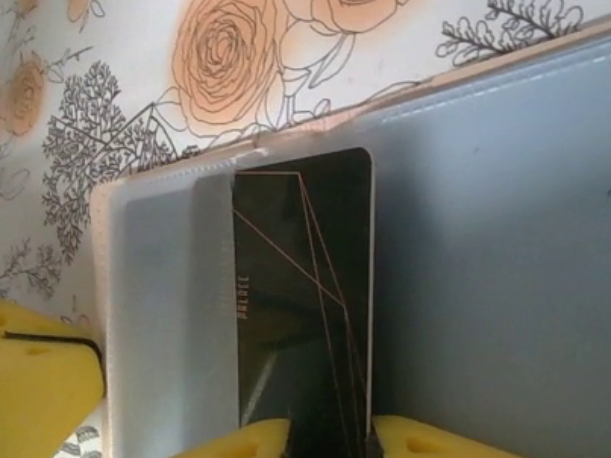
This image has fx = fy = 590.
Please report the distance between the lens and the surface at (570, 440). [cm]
Roughly 8.4 cm
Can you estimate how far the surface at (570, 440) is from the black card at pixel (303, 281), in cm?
Roughly 4.6 cm
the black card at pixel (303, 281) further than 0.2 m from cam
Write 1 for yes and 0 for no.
0
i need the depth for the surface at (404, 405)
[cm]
Roughly 10.2 cm
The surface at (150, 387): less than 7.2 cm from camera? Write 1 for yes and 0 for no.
0
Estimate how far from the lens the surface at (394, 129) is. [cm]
Roughly 10.7 cm
